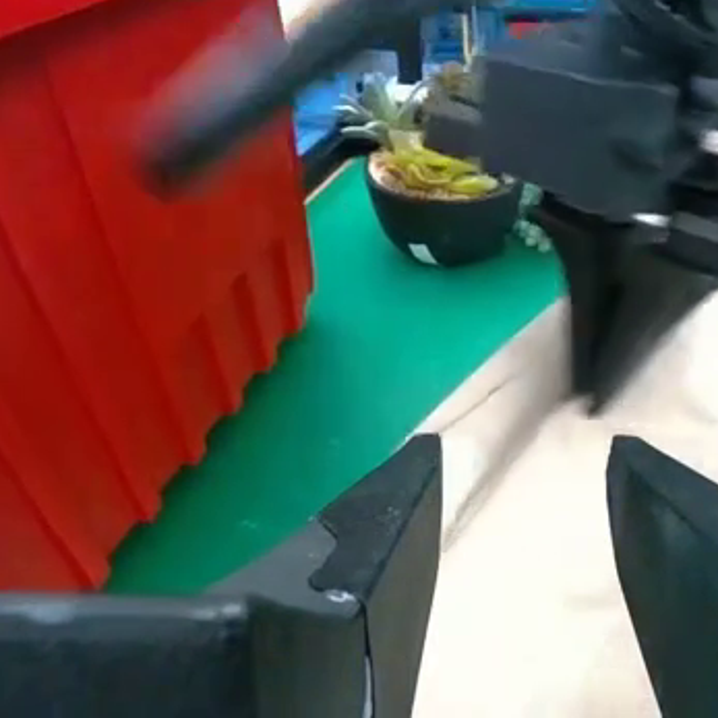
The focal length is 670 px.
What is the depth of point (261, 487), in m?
0.30
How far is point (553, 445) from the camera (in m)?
0.31
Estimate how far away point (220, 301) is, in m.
0.29
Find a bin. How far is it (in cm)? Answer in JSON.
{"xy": [36, 317], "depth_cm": 20.0}
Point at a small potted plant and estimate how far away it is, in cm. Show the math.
Location: (445, 207)
Opposite edges: (360, 94), (490, 258)
Size in pixels = √((490 − 360)² + (258 − 94)²) = 209 px
Real size ≈ 13.0 cm
Distance from the camera = focal length × real size ÷ size in pixels = 670 × 13.0 ÷ 209 = 41.7 cm
